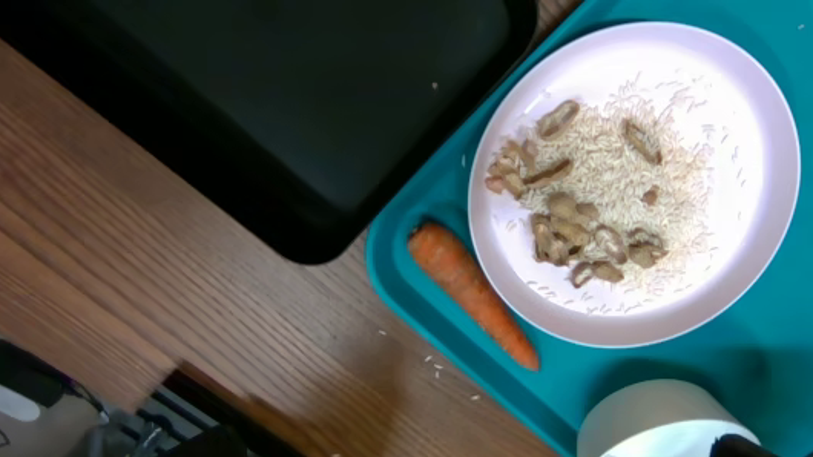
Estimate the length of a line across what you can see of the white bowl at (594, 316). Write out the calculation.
Real size ≈ 18.6 cm
Opposite edges: (470, 185), (798, 185)
Apparent size = 798 - 470 = 328 px
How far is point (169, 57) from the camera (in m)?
0.27
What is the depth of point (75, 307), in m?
0.32
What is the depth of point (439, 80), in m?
0.27
